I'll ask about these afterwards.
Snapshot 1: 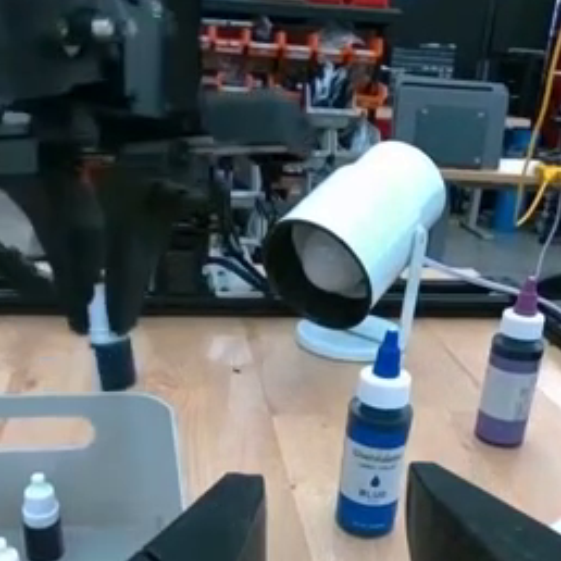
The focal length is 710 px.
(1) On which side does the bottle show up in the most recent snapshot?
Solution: right
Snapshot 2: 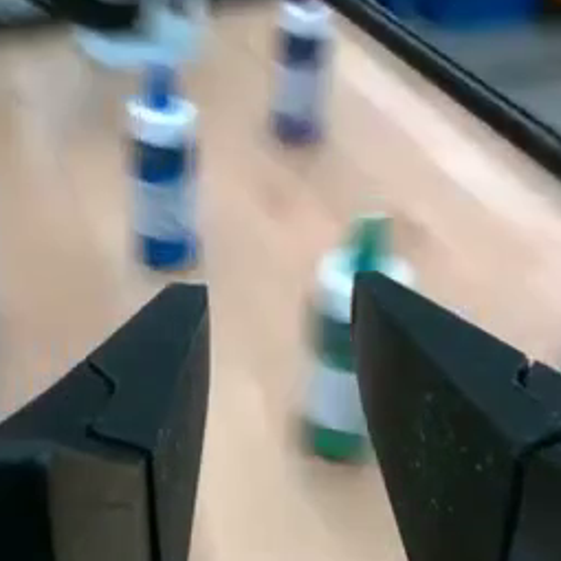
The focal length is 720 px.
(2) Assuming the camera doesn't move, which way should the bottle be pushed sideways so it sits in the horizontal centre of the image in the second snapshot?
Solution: right
